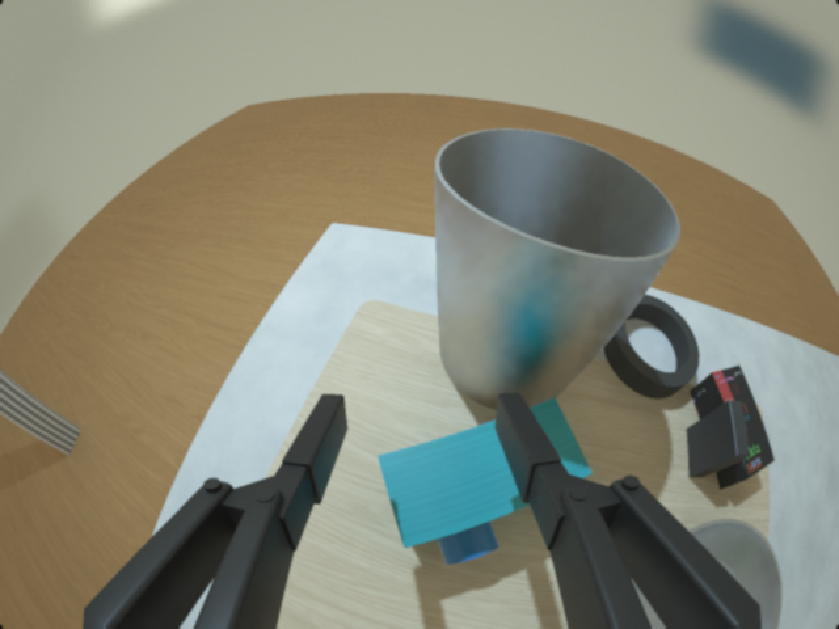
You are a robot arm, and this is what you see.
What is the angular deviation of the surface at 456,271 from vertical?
Approx. 2 deg
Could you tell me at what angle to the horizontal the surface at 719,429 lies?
Approx. 90 deg
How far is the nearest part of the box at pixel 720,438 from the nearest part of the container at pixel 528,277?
Approx. 0.122m
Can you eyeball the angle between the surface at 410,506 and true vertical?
Approx. 90 deg
